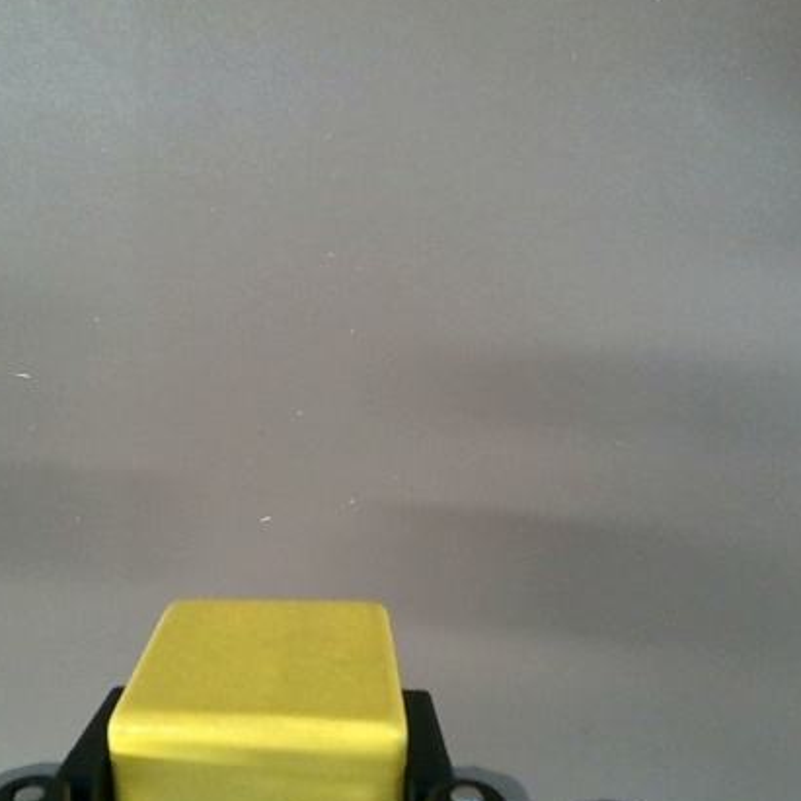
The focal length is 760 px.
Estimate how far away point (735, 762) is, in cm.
37.3
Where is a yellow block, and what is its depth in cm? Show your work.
Pixel: (256, 731)
Edges: (114, 761), (404, 761)
Apparent size = 404 - 114 = 290 px
Actual size ≈ 4.8 cm
Distance = focal length × actual size / apparent size = 760 × 4.8 / 290 = 12.6 cm
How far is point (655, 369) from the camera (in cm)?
31.2
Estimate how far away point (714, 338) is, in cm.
30.7
